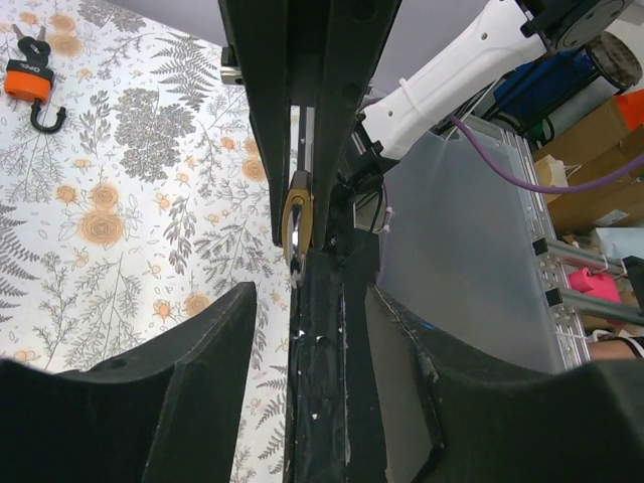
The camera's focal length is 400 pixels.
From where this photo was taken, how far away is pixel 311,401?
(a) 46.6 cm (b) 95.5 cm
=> (a)
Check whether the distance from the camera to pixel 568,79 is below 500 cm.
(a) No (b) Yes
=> (b)
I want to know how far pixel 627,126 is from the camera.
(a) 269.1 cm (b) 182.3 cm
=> (b)
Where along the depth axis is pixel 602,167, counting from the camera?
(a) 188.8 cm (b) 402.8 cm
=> (a)
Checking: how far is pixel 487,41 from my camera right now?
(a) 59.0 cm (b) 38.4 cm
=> (b)
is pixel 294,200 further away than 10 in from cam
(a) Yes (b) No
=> (b)
